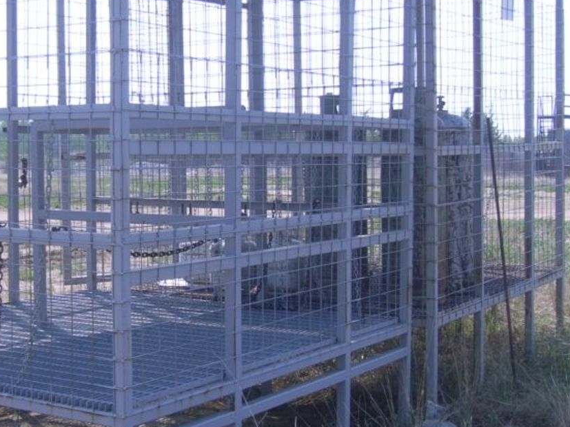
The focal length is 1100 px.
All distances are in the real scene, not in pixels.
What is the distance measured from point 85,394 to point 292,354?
139cm

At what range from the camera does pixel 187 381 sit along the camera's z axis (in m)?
5.37

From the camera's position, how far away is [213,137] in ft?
24.0

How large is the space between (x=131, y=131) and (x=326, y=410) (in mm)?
2590

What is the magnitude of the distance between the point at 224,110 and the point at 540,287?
532cm

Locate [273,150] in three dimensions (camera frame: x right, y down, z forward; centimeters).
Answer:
(-6, -33, 570)

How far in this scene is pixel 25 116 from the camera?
17.0 ft

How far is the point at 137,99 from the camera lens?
22.3ft

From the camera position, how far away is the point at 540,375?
26.9 feet

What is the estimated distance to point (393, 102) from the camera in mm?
7523

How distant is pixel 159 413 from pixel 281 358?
1205 mm

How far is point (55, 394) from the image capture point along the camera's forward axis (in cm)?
505

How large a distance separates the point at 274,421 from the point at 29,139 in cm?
258

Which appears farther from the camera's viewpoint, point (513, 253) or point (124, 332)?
point (513, 253)

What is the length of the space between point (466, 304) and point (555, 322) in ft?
7.57

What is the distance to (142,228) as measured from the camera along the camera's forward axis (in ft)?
22.7

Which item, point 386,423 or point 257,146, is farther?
point 386,423

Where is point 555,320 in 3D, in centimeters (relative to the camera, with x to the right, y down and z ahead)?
(242, 97, 1002)

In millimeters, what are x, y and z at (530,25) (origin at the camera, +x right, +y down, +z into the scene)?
(2005, -1545, 9217)

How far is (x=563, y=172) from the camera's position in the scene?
32.5 ft

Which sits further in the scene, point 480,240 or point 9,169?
point 480,240

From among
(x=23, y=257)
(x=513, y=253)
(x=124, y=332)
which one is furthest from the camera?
(x=23, y=257)

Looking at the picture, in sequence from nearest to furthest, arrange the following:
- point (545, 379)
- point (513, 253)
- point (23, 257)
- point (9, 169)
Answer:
point (9, 169) → point (545, 379) → point (513, 253) → point (23, 257)
